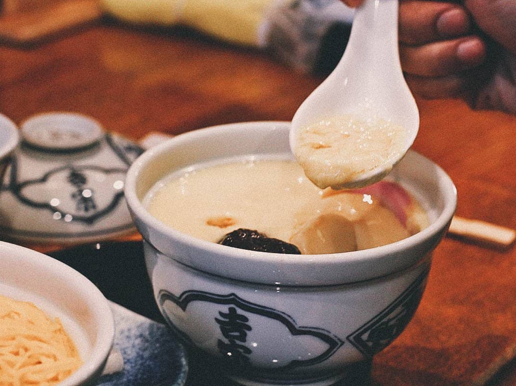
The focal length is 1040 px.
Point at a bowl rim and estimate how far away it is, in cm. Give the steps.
Pixel: (273, 257)
Edge pixels: (127, 199), (443, 232)
Apparent size = √((443 - 127)² + (232 - 199)²) = 318 px
True size ≈ 11.1 cm
Depth = focal length × true size / apparent size = 1040 × 11.1 / 318 = 36.3 cm
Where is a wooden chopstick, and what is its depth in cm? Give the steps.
Pixel: (482, 232)
Edge pixels: (450, 225), (515, 238)
Apparent size = √((515 - 450)² + (238 - 225)²) = 66 px
True size ≈ 3.2 cm
Depth = focal length × true size / apparent size = 1040 × 3.2 / 66 = 50.4 cm
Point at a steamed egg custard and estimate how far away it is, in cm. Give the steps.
Pixel: (282, 206)
Edge pixels: (147, 194), (426, 222)
Apparent size = √((426 - 147)² + (222 - 194)²) = 280 px
True size ≈ 11.2 cm
Depth = focal length × true size / apparent size = 1040 × 11.2 / 280 = 41.6 cm
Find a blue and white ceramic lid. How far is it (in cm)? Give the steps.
Pixel: (65, 183)
Edge pixels: (5, 236), (118, 135)
Apparent size = √((118 - 5)² + (236 - 135)²) = 152 px
True size ≈ 7.5 cm
Depth = focal length × true size / apparent size = 1040 × 7.5 / 152 = 51.3 cm
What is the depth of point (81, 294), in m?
0.358
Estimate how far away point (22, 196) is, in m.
0.504
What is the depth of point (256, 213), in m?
0.410
